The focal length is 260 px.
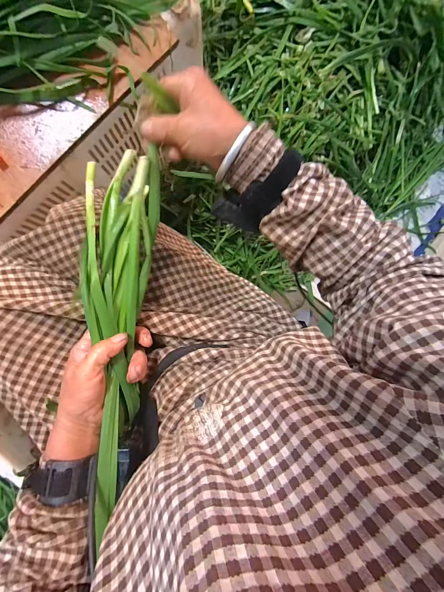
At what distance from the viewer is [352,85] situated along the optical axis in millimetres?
548

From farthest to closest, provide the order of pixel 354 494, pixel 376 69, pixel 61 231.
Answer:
pixel 376 69
pixel 61 231
pixel 354 494

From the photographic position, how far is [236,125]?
24.1cm

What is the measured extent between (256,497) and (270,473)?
16 mm

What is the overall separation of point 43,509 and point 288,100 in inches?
26.66

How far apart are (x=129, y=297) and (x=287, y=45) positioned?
53.7 cm

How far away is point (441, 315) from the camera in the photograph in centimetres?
18.4

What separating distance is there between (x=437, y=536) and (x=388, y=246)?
21.6 centimetres

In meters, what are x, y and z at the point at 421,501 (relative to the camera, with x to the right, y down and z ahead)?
(0.097, 0.100, 0.129)

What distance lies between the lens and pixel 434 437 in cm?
13.6

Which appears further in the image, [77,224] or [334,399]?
[77,224]

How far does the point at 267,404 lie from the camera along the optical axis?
0.20 metres

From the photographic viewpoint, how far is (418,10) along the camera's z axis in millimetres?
510

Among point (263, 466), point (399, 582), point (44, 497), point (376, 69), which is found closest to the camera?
point (399, 582)

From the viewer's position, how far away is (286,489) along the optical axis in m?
0.16

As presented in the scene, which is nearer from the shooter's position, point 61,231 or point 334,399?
point 334,399

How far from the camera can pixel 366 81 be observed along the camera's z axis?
0.53 metres

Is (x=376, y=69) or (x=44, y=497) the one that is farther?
(x=376, y=69)

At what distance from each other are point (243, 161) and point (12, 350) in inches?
12.85

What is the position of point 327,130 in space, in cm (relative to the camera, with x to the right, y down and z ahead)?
(21.0, -33.0, 52.6)

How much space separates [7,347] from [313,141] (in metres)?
0.60

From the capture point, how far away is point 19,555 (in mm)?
244

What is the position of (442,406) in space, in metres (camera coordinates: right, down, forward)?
(0.112, 0.056, 0.134)
